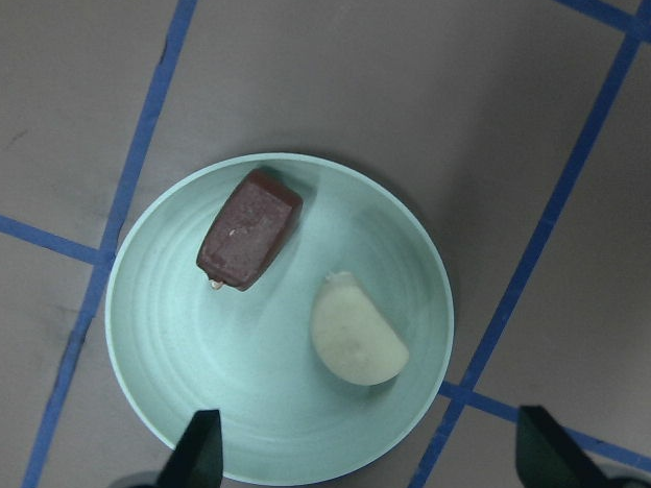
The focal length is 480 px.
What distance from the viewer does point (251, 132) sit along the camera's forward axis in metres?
0.281

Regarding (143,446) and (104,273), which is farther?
(143,446)

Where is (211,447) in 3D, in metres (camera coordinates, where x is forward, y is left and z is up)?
(0.133, 0.031, -0.056)

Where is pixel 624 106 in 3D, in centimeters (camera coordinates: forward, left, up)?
(27.6, -17.3, 7.9)

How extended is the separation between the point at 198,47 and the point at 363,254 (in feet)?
0.498

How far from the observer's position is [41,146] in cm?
28.4

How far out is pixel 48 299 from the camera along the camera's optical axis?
0.301 meters

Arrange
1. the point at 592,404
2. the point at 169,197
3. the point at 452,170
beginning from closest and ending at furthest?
the point at 169,197 < the point at 452,170 < the point at 592,404

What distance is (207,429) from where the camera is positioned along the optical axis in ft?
0.432

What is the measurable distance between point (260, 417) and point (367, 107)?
203 millimetres

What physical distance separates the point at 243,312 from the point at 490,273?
0.504ft

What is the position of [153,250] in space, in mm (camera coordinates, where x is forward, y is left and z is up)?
(280, 99, -4)

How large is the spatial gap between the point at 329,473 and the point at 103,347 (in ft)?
0.530

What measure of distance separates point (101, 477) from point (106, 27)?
0.284m

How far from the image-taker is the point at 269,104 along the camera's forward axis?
0.278 m

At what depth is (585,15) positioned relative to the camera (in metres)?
0.267

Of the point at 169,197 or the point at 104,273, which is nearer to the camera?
the point at 169,197

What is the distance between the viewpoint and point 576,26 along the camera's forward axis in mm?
268

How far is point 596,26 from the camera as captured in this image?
26.8 centimetres

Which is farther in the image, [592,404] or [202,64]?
[592,404]

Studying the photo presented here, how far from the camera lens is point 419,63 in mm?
273

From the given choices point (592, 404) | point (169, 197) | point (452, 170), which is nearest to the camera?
point (169, 197)

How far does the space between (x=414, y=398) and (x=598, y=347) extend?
0.123m
